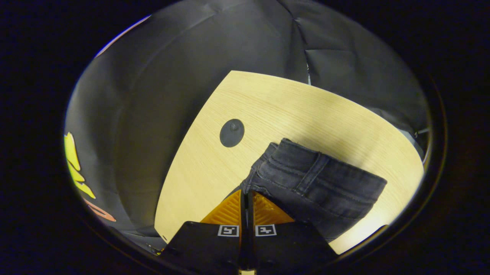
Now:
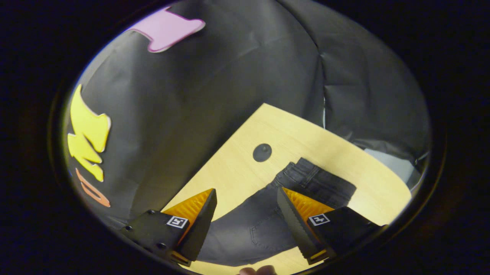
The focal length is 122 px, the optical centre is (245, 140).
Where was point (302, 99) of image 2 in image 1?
[280, 61]
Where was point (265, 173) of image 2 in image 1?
[238, 162]
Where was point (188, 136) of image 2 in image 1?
[146, 128]
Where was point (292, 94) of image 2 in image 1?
[266, 58]
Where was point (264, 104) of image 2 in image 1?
[231, 71]
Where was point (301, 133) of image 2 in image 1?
[283, 97]
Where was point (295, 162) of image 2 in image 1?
[278, 142]
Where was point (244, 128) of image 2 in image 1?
[208, 105]
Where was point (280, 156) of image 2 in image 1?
[256, 134]
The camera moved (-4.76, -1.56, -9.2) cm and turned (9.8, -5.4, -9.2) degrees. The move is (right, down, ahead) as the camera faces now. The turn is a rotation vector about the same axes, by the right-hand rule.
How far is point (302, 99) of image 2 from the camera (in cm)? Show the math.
Same point in image 1: (280, 61)
Lens distortion: too large to triangulate
Depth ≈ 46.8 cm
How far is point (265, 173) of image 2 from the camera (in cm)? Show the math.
Same point in image 1: (238, 162)
Lens distortion: too large to triangulate
Depth ≈ 27.7 cm
